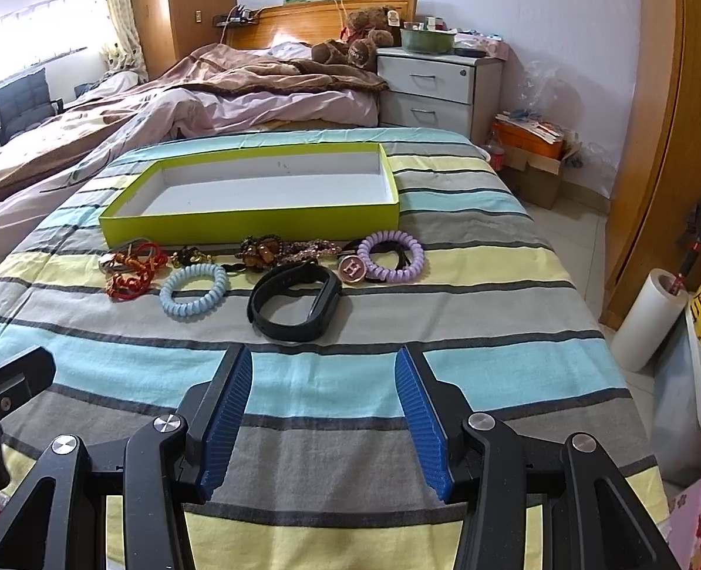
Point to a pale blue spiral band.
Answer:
(194, 290)

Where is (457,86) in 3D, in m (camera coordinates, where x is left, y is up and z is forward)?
(-0.389, 0.685, 1.094)

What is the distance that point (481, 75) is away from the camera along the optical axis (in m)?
1.094

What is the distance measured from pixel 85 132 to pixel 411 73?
1.245 metres

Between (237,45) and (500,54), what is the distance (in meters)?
1.796

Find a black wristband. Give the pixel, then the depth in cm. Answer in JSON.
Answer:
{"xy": [295, 301], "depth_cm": 24.6}

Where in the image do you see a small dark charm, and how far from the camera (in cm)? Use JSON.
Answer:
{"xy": [189, 255], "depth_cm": 27.5}

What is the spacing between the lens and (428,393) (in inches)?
3.67

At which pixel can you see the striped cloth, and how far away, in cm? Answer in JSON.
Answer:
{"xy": [323, 385], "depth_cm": 19.2}

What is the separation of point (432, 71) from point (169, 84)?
5.075 feet

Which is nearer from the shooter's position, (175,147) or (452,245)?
(452,245)

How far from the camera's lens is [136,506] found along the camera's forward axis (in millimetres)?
49

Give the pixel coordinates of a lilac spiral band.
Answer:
(391, 255)

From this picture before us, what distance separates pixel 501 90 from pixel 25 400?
5.668 ft

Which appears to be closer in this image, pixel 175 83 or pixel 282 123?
pixel 282 123

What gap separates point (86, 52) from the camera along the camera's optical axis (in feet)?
5.997

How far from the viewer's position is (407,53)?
44.31 inches

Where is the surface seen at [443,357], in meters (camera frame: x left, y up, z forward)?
(-0.055, -0.043, 0.206)

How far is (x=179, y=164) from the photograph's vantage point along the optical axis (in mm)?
396

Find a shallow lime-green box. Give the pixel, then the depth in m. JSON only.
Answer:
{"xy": [253, 223], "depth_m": 0.284}

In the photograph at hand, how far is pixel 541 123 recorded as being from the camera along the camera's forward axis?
129.9 centimetres

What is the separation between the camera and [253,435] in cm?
16.7

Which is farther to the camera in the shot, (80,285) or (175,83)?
(175,83)
